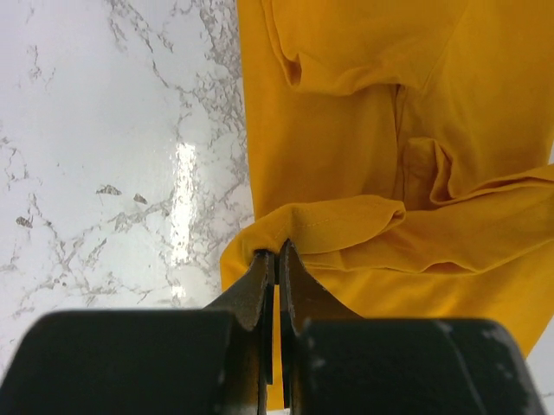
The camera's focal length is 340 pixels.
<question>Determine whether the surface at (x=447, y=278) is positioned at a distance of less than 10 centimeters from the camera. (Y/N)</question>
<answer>N</answer>
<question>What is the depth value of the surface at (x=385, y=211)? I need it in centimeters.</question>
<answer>approximately 16.2 centimeters</answer>
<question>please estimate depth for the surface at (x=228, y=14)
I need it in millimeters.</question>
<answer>approximately 202 millimeters</answer>
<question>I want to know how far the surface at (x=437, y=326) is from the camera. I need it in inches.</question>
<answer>approximately 1.3 inches</answer>
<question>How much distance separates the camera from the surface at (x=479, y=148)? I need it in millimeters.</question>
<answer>approximately 217 millimeters</answer>
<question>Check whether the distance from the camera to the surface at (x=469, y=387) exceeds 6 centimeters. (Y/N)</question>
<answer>N</answer>
